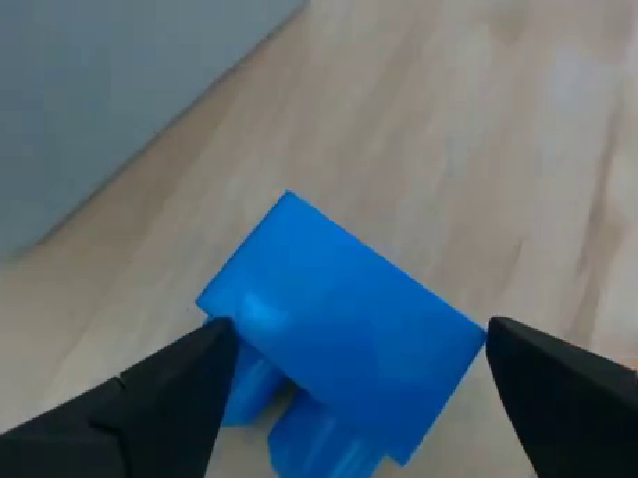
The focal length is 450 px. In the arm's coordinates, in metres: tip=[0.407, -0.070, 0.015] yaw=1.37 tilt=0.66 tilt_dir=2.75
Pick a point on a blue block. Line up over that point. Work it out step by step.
Blue block: at (339, 346)
Spot straight below the gripper: (356, 333)
Offset right in the image ≈ -0.005 m
Offset up in the image ≈ -0.003 m
Image right, in the arm's axes = (cos(yaw), sin(yaw)) = (cos(1.37), sin(1.37)) = (0.199, 0.980)
Image up, in the arm's axes = (-sin(yaw), cos(yaw)) = (-0.980, 0.199)
Move = offset right × image right + offset up × image up = -0.005 × (0.199, 0.980) + (-0.003) × (-0.980, 0.199) = (0.002, -0.005) m
Goal = tip + move = (0.407, -0.070) + (0.002, -0.005) = (0.409, -0.075) m
Distance to move = √(0.002² + (-0.005)²) = 0.005 m
Lined up to begin with (within 0.02 m)? 0.005 < 0.02, so yes
